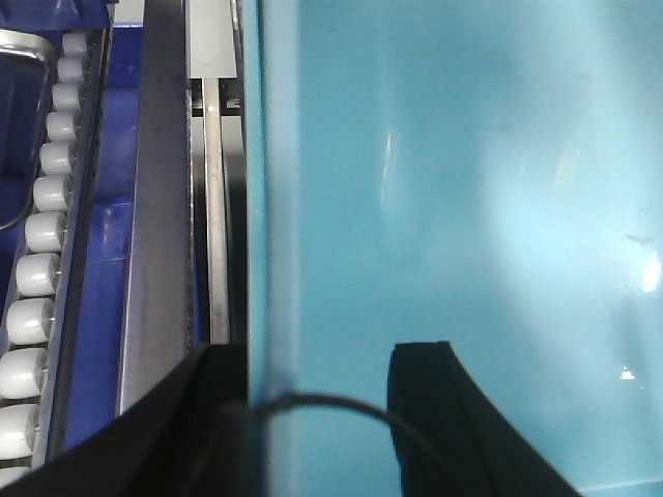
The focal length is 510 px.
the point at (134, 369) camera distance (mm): 285
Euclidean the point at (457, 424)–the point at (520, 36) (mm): 178
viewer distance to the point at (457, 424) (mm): 81
